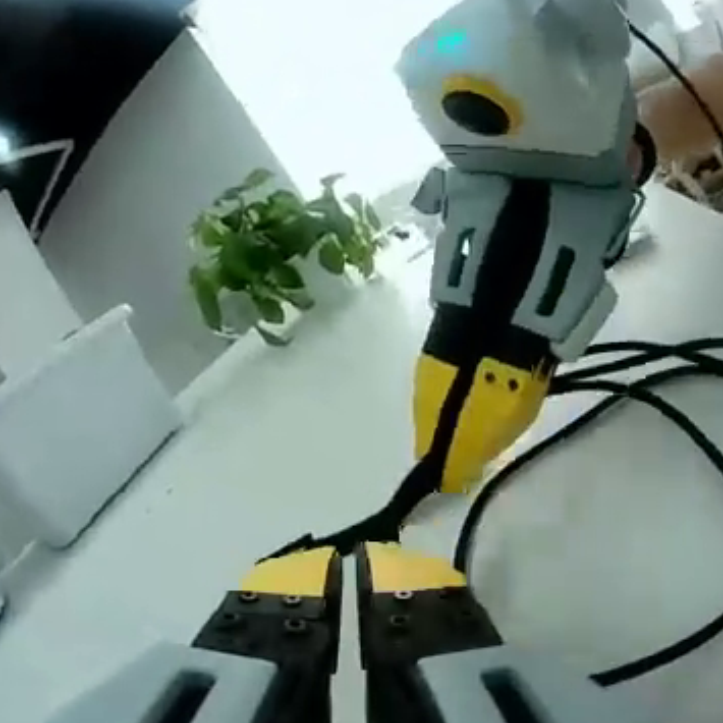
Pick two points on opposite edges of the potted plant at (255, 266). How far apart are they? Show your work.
Real size ≈ 40.5 cm
Edge pixels: (198, 309), (352, 194)
Size in the image = √((352 − 198)² + (309 − 194)²) = 192 px
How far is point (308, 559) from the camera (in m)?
0.096
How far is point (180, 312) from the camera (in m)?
3.267
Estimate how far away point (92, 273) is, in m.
3.479
